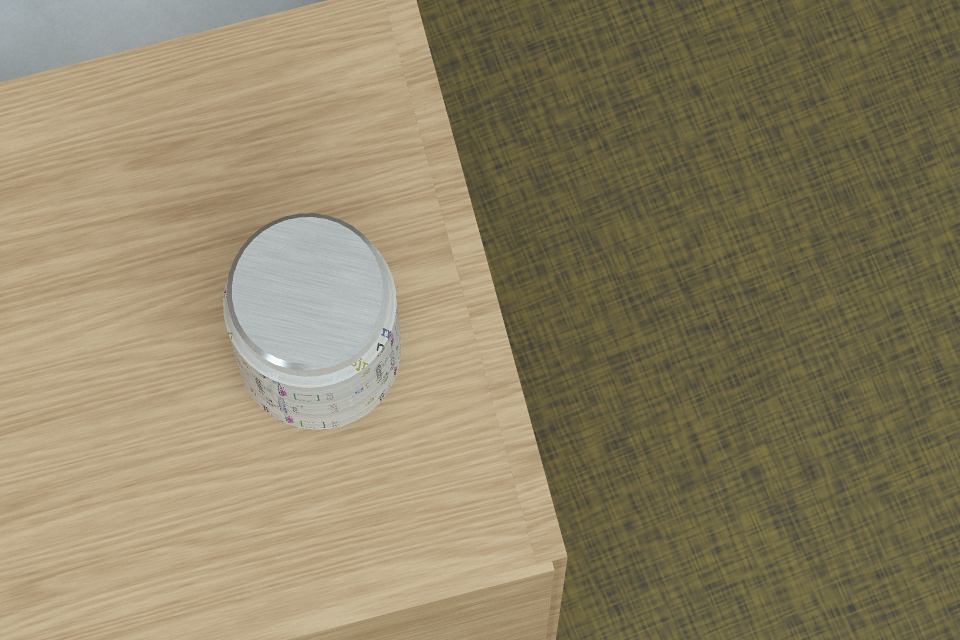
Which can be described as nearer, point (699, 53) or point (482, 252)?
point (482, 252)

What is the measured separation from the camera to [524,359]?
6.317 feet

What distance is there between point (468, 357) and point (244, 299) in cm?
13.3

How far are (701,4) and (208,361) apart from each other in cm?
59.7

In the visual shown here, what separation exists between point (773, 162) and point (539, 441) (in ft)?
0.64

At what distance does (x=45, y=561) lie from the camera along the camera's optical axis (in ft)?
4.69

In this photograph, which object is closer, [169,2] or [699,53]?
[169,2]

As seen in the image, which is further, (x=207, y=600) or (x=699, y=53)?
(x=699, y=53)

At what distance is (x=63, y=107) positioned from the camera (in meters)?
1.47

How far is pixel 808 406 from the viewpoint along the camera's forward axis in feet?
6.30

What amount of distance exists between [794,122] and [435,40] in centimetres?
19.6

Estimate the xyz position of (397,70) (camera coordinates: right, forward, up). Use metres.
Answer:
(-0.033, 1.475, 0.100)

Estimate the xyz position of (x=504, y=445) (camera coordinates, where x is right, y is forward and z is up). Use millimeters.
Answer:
(10, 1440, -49)

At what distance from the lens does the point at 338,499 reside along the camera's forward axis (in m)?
1.44

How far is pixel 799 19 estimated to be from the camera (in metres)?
1.97

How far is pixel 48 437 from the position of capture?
144.1cm

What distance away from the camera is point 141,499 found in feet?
4.71
